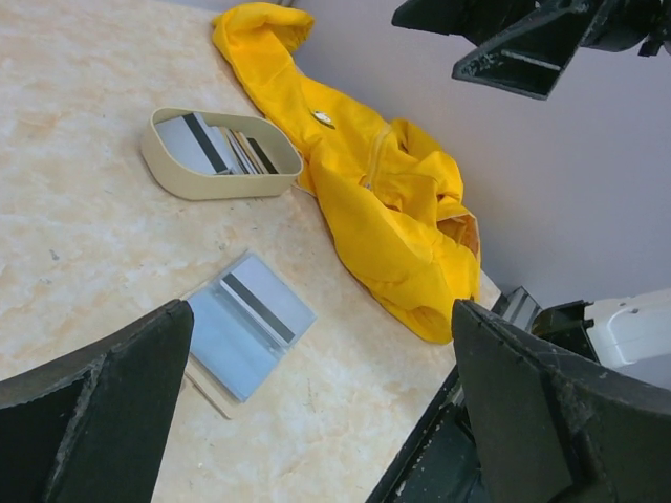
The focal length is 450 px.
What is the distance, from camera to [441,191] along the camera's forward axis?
662mm

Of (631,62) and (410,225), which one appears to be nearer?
(410,225)

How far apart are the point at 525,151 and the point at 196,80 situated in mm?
545

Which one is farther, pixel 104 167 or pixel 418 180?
pixel 418 180

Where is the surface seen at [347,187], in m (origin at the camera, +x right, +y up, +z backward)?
(0.014, 0.079, -0.554)

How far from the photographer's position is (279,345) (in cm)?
41.4

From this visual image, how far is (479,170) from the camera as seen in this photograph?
0.828m

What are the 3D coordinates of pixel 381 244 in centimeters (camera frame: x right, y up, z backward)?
(5.1, 0.8, -52.1)

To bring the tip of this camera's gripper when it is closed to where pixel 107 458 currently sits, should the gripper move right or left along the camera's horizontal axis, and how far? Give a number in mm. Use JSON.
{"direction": "left", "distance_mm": 41}

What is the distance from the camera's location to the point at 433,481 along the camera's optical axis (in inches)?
17.19

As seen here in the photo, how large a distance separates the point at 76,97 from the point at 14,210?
0.175 m

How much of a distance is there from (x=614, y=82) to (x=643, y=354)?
442 mm

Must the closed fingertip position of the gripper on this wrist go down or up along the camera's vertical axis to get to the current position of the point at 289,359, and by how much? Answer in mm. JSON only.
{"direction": "down", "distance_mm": 82}

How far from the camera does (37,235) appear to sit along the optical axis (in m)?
0.349

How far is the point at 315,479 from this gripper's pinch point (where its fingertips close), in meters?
0.274

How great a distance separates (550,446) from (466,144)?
31.59 inches

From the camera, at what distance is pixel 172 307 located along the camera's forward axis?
131mm

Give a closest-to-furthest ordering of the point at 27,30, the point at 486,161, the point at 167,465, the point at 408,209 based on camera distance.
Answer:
the point at 167,465 < the point at 27,30 < the point at 408,209 < the point at 486,161

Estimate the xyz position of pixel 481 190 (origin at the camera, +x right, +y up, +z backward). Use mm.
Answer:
(266, 112, -836)

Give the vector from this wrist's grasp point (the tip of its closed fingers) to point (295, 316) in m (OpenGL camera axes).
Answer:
(-0.034, -0.044, -0.293)

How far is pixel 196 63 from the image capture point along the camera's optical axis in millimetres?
655

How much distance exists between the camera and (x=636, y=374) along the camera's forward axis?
784 mm

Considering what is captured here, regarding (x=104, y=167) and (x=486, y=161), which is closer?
(x=104, y=167)

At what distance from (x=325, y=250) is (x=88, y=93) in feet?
1.044

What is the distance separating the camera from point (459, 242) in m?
0.668

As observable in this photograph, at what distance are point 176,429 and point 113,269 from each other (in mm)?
141

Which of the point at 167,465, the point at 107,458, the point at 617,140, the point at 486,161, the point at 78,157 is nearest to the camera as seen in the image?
the point at 107,458
